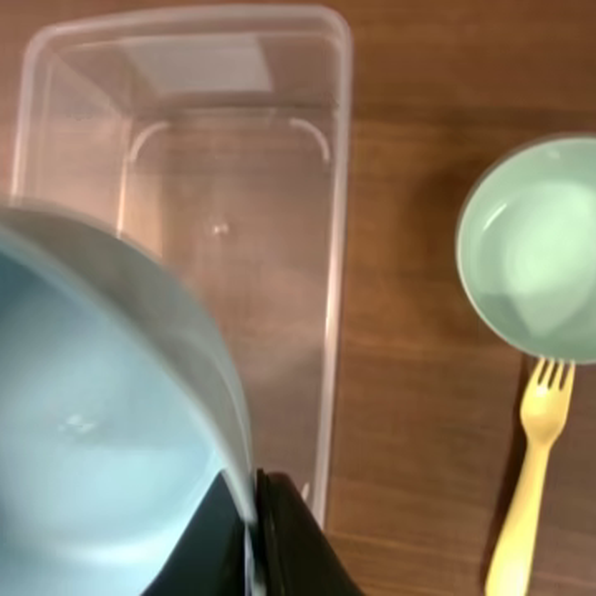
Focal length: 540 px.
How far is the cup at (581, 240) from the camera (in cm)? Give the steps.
Real span: about 12.4 cm
Edge pixels: (581, 136), (581, 361)
Apparent span = 361 - 136 = 225 px
Distance from the camera = focal length * real span / apparent span = 540 * 12.4 / 225 = 29.8 cm
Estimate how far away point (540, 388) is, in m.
0.32
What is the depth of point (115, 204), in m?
0.39
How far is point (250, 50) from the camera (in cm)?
29.9
